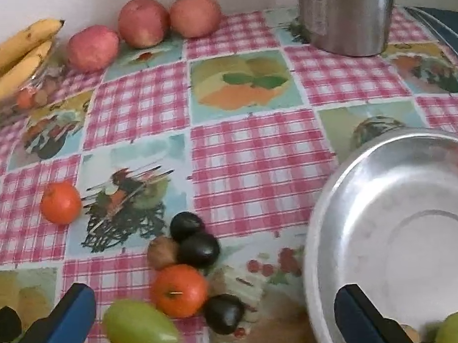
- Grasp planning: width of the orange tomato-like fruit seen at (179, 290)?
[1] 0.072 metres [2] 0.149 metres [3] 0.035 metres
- 3
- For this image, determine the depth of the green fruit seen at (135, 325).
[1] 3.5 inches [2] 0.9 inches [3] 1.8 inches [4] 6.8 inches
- 4
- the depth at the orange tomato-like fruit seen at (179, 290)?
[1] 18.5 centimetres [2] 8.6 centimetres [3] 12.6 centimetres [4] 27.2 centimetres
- 1
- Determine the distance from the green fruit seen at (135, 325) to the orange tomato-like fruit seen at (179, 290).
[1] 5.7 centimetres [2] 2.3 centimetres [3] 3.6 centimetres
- 3
